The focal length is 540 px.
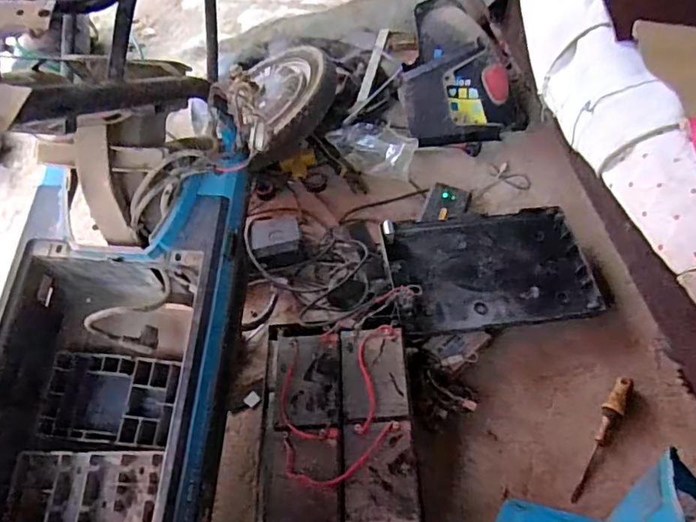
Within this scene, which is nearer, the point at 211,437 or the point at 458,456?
the point at 211,437

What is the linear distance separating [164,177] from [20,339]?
0.292 metres

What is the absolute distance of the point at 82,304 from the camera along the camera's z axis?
0.839 m

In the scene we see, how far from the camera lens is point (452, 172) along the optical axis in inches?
47.18

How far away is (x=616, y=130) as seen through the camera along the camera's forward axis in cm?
78.8

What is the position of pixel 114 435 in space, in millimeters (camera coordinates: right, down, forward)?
(-319, 238, 737)

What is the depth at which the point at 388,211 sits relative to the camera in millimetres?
1087

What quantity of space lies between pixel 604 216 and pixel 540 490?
455 millimetres

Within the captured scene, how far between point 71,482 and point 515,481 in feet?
2.004

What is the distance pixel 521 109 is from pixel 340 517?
1.004 m

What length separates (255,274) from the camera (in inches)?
39.35

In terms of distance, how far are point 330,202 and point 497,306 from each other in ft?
1.381

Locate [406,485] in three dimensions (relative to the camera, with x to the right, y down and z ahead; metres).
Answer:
(0.076, 0.290, 0.695)

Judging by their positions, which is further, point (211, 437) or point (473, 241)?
point (473, 241)

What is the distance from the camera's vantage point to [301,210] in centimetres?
113.6

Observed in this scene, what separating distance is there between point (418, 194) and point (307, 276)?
0.294 m

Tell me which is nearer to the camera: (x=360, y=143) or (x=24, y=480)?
(x=24, y=480)

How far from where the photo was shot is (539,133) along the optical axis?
1.192 m

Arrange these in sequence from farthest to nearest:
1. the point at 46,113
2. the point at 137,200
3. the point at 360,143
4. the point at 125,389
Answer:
the point at 360,143
the point at 125,389
the point at 137,200
the point at 46,113

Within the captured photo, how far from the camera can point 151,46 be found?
1.619 m

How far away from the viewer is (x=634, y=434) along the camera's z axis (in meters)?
0.806

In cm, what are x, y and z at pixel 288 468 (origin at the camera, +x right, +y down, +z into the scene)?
(-8.0, 27.7, 71.9)

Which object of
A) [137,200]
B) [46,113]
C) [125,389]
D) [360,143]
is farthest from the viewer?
[360,143]
